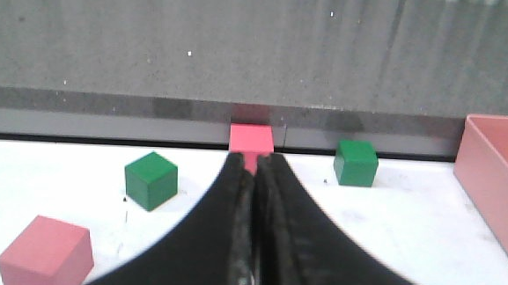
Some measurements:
If the pink cube at pixel (45,264) is dragged toward the green cube at pixel (150,176), which side of the pink cube at pixel (45,264) leads, left or right? -> Right.
From the camera's view, which side of the green cube at pixel (150,176) should I push, right or left, to slide it away from the pink cube at pixel (45,264)? -> Left.
